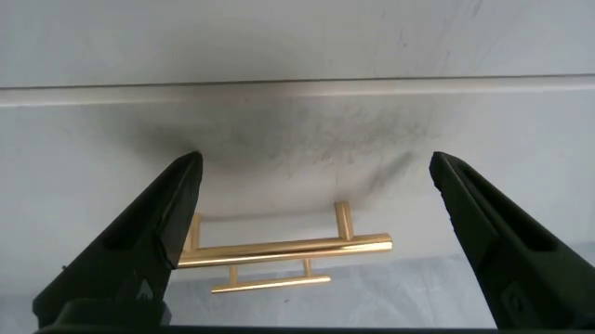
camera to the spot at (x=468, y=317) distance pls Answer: 0.606 m
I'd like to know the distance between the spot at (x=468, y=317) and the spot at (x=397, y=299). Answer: 0.165 m
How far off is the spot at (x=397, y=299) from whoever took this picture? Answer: 0.578 m
